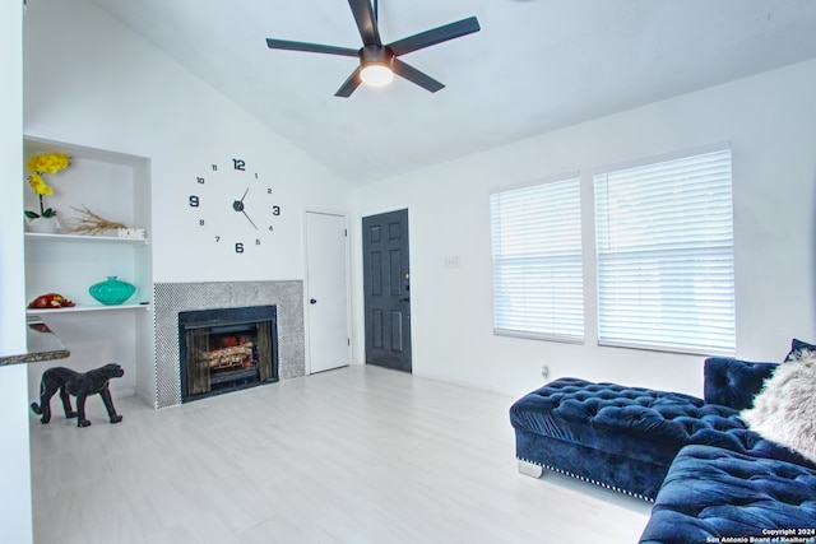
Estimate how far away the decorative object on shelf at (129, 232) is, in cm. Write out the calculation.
Endpoints: (116, 232), (145, 234)
True span: about 28.0 cm
Apparent span = sqrt((145 - 116)^2 + (234 - 232)^2) = 29 px
Focal length: about 390 px
Distance from the camera = focal length * true span / apparent span = 390 * 28.0 / 29 = 376.6 cm
